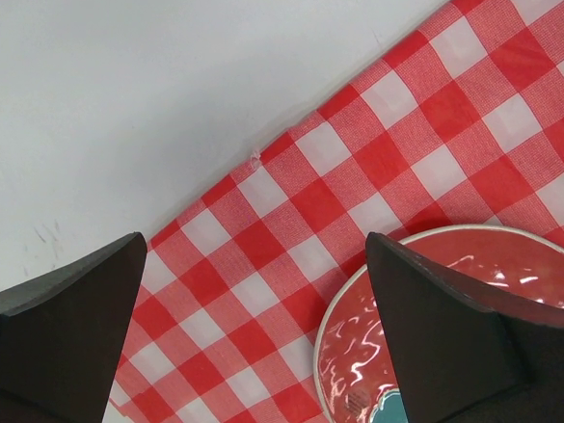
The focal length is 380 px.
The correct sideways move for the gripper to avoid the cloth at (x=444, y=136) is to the left.
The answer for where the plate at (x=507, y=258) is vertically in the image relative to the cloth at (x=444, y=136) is down.
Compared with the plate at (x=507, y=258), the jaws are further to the left in the image.
